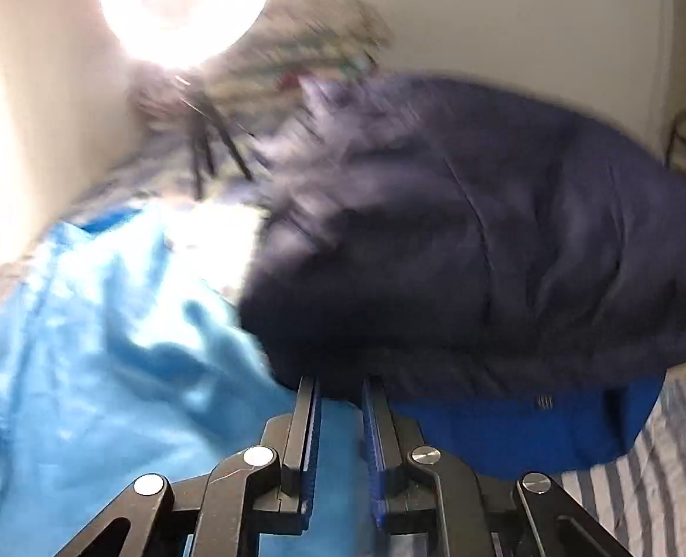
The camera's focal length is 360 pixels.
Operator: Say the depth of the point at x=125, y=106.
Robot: 84.6 centimetres
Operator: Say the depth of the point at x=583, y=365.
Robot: 14.0 centimetres
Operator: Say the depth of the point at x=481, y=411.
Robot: 18.6 centimetres
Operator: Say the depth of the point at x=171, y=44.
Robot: 40.4 centimetres
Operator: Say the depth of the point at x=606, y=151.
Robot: 19.5 centimetres
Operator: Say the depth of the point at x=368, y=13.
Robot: 76.8 centimetres
